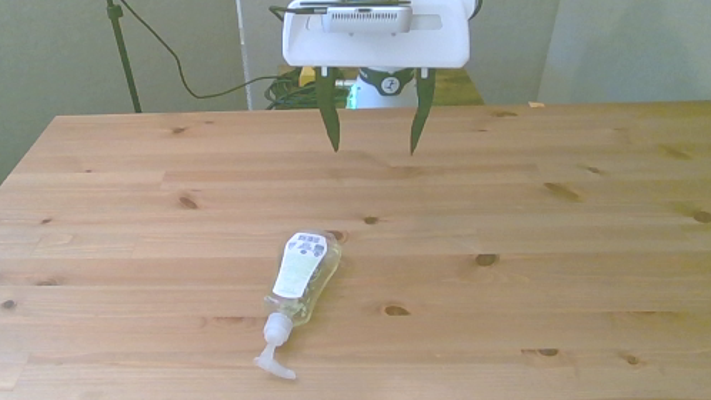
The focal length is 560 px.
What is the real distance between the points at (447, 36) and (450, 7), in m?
0.028
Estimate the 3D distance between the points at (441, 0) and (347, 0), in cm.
9.6
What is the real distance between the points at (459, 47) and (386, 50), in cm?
7.4
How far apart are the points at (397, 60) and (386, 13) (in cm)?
5.0
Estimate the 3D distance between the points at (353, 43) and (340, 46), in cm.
1.4
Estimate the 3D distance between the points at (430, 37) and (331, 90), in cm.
12.1
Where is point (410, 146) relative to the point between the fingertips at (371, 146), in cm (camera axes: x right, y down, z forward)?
4.0, 0.0, -2.4
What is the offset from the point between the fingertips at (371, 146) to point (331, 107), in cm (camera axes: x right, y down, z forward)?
-4.7, -4.3, -1.3
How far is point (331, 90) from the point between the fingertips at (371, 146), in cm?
8.0
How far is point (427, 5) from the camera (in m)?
0.566
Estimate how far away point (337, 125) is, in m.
0.650
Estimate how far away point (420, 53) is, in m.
0.583
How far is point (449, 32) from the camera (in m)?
0.569
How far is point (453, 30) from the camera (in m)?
0.567
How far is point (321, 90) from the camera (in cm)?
63.1
